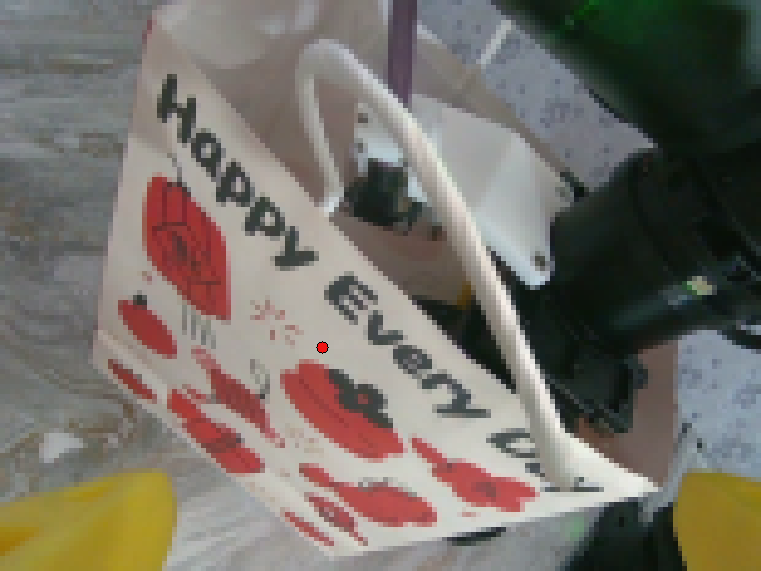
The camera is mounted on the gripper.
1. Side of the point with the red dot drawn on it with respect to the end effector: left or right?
My answer: left.
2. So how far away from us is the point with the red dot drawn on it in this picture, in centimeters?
Somewhere near 19 centimetres.
